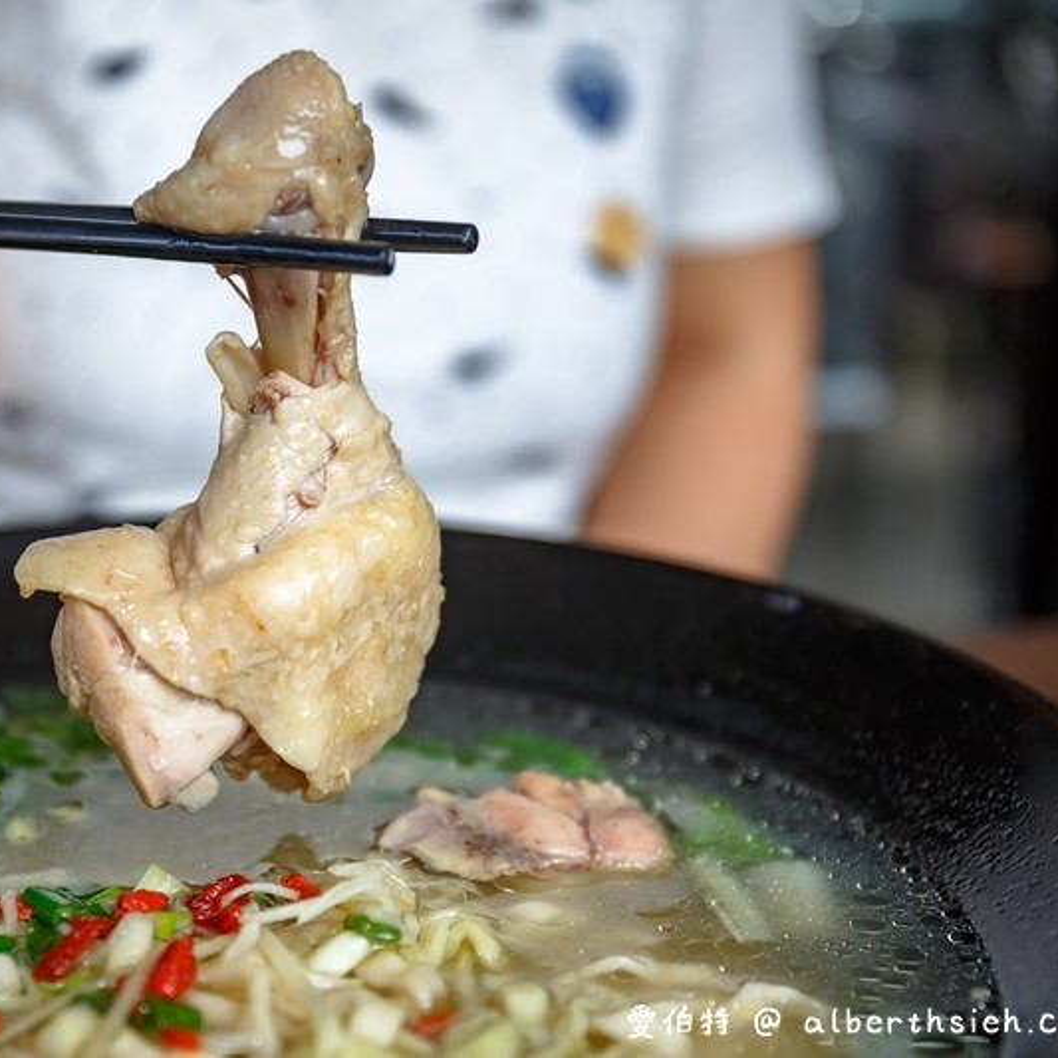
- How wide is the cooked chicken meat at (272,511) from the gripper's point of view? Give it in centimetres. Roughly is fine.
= 6
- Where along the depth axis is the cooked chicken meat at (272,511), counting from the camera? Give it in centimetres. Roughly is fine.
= 41
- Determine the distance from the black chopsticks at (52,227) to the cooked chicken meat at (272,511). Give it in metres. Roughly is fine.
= 0.06
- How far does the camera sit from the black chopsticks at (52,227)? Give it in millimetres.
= 398
